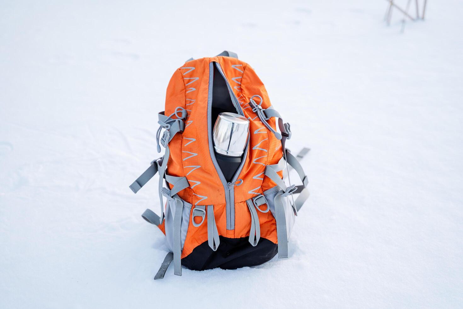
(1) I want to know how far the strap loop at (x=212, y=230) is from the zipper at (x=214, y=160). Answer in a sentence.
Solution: The 3D distance between the strap loop at (x=212, y=230) and the zipper at (x=214, y=160) comes to 13.9 centimeters.
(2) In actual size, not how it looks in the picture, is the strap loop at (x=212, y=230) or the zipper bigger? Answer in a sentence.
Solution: Comparing the strap loop at (x=212, y=230) and the zipper, the one that measures more along its longest axis is the zipper.
